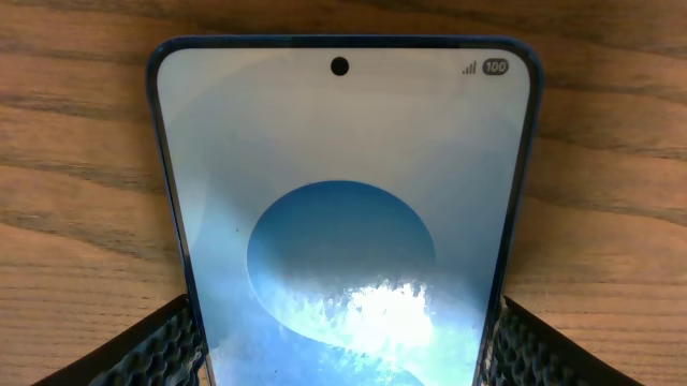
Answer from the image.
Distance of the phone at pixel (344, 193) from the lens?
7.3 centimeters
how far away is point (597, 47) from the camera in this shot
6.9 centimeters
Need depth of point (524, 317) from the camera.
8.1 centimeters
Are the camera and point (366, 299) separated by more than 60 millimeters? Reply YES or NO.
YES
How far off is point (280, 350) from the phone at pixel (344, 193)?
4.7 centimeters
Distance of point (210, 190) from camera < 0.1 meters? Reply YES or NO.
YES
